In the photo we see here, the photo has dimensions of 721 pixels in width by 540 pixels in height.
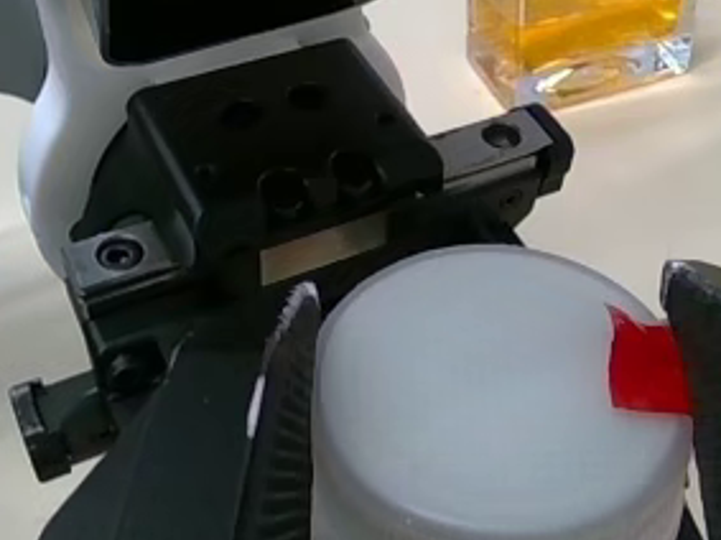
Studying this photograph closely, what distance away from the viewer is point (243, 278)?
0.439 ft

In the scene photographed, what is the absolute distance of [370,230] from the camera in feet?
0.457

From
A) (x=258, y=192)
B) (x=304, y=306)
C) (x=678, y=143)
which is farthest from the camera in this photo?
(x=678, y=143)

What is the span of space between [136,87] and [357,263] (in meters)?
0.040

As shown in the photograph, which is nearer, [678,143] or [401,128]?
[401,128]

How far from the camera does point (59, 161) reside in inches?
5.91

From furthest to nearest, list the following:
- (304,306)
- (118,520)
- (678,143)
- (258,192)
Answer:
(678,143) > (258,192) > (304,306) > (118,520)

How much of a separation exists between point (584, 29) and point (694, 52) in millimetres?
80

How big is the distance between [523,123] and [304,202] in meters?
0.042

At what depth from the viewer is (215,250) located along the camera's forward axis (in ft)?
0.420

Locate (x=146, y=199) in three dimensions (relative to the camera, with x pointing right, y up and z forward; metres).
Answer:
(-0.030, 0.010, 0.141)

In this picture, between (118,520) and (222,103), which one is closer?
(118,520)

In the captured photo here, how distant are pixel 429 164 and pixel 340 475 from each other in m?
0.055

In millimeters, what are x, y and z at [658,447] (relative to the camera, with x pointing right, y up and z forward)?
(28, -17, 94)

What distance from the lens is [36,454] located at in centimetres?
14.0

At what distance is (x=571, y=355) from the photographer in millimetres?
104

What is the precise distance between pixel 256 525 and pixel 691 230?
0.347 metres

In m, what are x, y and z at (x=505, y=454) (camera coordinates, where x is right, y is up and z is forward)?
(0.014, -0.018, 0.096)

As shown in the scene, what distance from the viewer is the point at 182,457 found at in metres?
0.069

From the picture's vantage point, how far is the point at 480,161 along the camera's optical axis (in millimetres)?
148

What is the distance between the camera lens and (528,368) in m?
0.103
